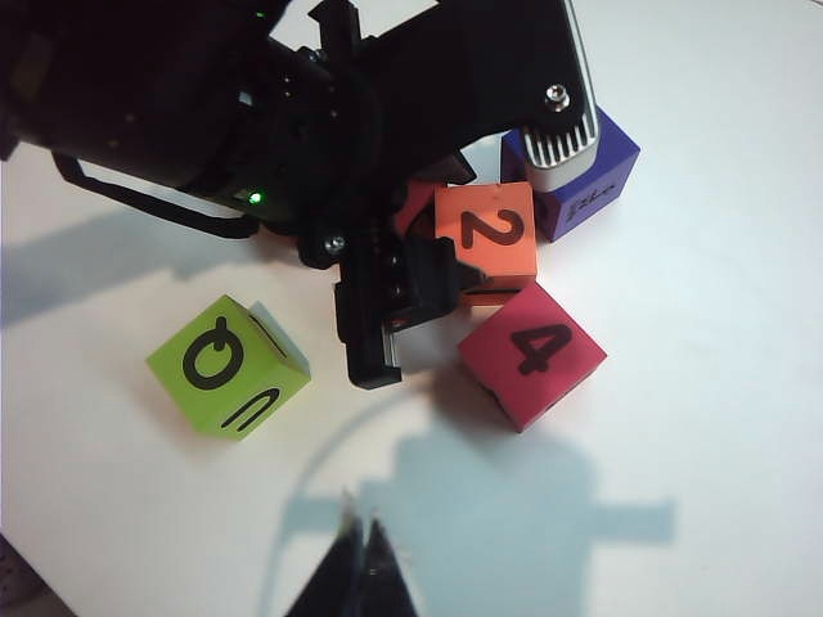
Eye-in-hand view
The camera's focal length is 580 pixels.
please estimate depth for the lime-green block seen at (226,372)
~290 mm
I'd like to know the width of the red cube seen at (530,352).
~52 mm
